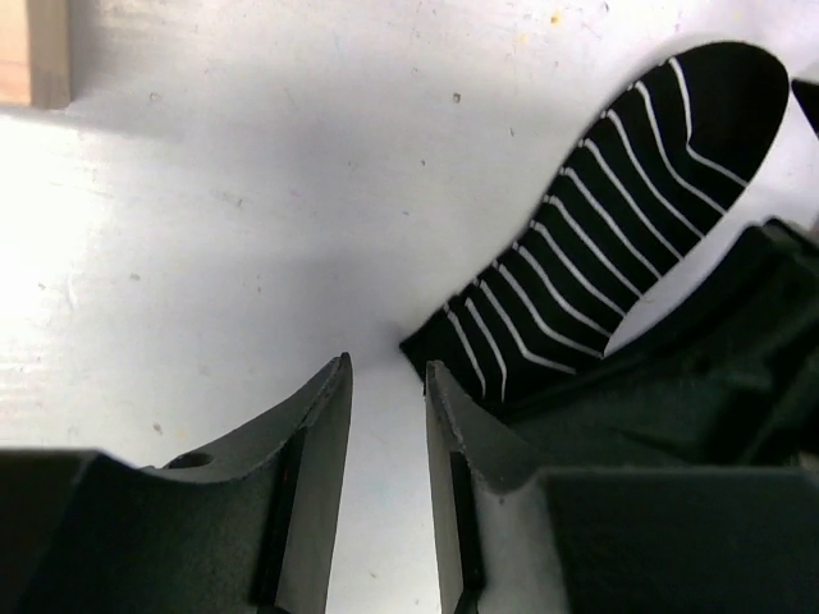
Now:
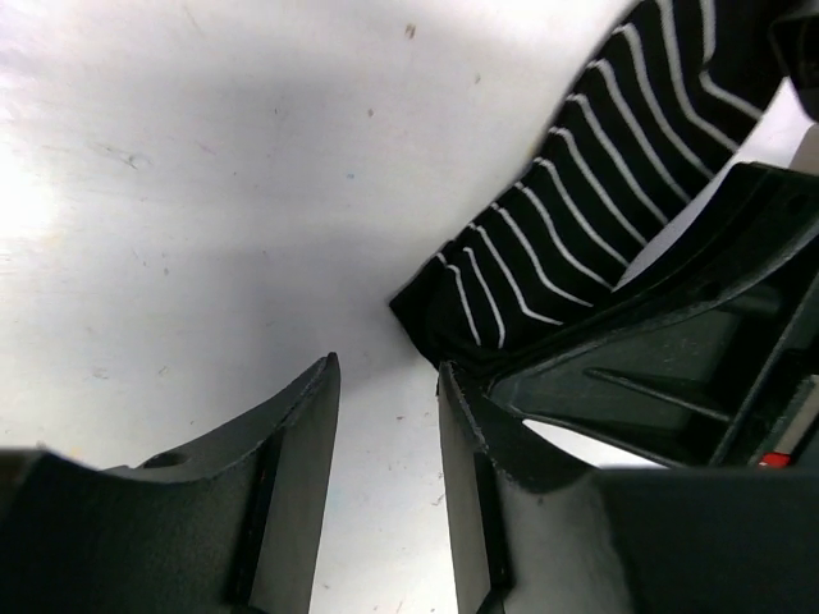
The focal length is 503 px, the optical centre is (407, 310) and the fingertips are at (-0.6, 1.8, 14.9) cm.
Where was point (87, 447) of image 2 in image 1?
[189, 432]
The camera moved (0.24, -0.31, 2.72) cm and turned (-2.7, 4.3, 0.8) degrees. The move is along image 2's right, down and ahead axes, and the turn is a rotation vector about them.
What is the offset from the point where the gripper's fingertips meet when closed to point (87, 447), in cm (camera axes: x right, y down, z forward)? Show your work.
In image 1: (189, 432)
Lens distortion: small
With the camera's turn undone = (189, 432) rotated by (2.7, -4.3, -0.8) degrees = (147, 414)
Parallax in x = 147 − 87 = 60 px
Pixels from centre = 147 − 407 = -260 px
Depth = (focal length × move right − pixels from centre × move ahead) ÷ parallax = (503 × 0.24 − (-260) × 2.72) ÷ 60 = (120.72 − (-707.2)) ÷ 60 = 827.92 ÷ 60 = 13.8 cm
Right of the camera = (x − centre x) × depth ÷ focal length = (87 − 407) × 13.8 ÷ 503 = -8.8 cm
Down from the camera = (y − centre y) × depth ÷ focal length = (447 − 310) × 13.8 ÷ 503 = 3.8 cm
From the fingertips = (right, down, depth) − fingertips = (-8.8, 3.8, 13.8) − (-0.6, 1.8, 14.9) = (-8.2, 2.0, -1.1) cm
Would the fingertips close on that exact spot? no
